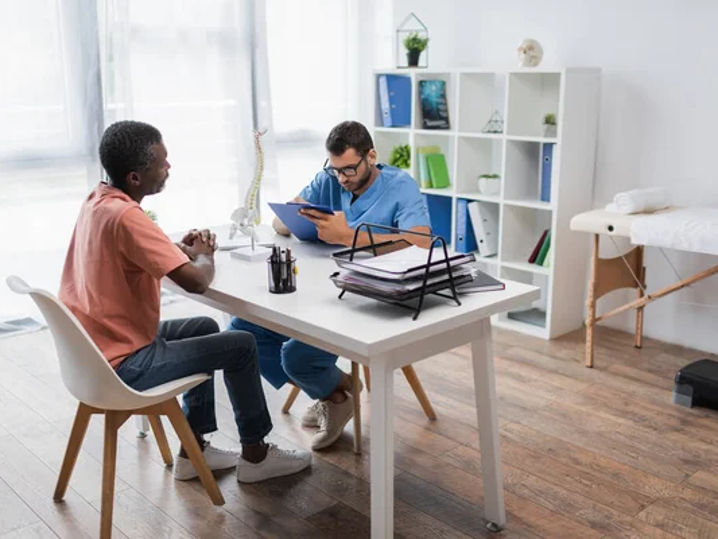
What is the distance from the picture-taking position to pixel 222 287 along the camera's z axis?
219 centimetres

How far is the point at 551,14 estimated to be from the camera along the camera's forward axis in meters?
3.93

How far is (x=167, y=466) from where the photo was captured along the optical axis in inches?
102

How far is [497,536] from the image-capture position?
2.19m

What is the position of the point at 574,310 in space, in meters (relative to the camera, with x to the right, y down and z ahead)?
(1.09, 0.21, 3.95)

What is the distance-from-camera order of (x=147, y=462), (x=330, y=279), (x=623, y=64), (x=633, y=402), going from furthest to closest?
(x=623, y=64)
(x=633, y=402)
(x=147, y=462)
(x=330, y=279)

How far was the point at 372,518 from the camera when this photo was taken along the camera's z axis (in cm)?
190

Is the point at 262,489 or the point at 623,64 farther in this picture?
the point at 623,64

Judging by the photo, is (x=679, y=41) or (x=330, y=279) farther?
(x=679, y=41)

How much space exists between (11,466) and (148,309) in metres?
0.92

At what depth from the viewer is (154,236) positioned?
200 centimetres

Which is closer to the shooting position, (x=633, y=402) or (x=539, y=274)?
(x=633, y=402)

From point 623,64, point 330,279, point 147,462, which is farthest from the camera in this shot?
point 623,64

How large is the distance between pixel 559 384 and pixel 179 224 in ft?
7.58

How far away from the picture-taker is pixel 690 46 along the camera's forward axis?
11.4ft

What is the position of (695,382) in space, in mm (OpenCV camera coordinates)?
(1295, 433, 3022)

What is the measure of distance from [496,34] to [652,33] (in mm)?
865

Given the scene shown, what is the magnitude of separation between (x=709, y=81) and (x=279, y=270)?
236 cm

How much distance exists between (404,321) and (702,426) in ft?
5.29

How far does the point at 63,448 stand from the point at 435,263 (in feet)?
5.25

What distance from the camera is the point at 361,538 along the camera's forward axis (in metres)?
2.20

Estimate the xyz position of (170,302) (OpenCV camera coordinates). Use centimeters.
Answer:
(-108, 19, 443)

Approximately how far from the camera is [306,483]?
2492mm
